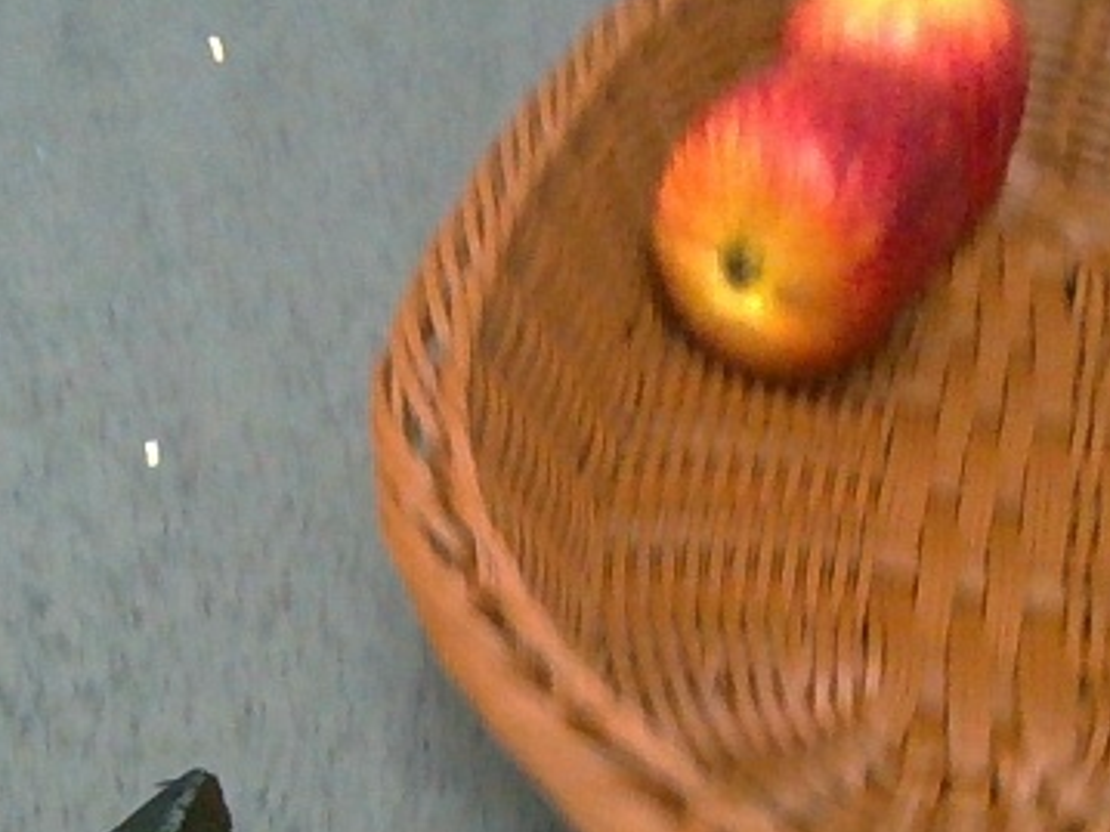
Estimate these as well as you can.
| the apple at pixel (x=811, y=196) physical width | 6.3 centimetres. |
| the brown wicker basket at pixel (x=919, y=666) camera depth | 24.8 centimetres. |
